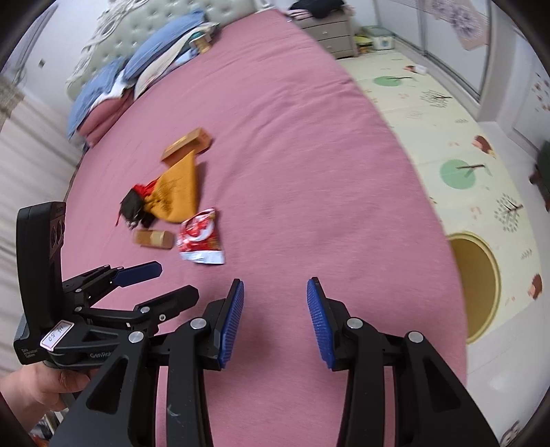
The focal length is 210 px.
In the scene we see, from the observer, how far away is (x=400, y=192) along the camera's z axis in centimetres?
23.0

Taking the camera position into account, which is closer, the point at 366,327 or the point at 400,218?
the point at 366,327

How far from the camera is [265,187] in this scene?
297 mm

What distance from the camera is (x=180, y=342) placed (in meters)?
0.068

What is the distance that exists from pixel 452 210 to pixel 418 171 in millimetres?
218

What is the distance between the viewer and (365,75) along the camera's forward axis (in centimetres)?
98.4

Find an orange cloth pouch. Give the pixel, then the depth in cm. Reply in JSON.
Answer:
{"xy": [180, 191], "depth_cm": 33.1}

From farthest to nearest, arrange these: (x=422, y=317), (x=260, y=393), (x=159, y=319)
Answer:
1. (x=260, y=393)
2. (x=422, y=317)
3. (x=159, y=319)

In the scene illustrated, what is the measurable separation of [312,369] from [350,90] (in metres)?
0.449

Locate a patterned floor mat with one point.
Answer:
(447, 144)

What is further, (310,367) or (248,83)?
(248,83)

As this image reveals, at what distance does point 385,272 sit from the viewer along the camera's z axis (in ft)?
0.669

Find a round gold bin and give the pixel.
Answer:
(474, 285)

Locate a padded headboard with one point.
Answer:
[137,27]

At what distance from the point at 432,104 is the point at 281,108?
1.059 meters

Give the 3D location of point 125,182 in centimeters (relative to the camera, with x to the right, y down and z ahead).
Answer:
(-44.2, -14.3, 50.3)

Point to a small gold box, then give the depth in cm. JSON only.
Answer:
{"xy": [153, 238], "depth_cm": 32.2}

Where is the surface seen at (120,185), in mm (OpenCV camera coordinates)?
(-479, -139, 517)

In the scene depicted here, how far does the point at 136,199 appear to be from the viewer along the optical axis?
1.066 ft

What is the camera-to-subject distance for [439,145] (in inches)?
27.18

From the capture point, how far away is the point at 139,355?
2.24 inches

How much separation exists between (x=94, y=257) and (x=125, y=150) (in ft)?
1.388
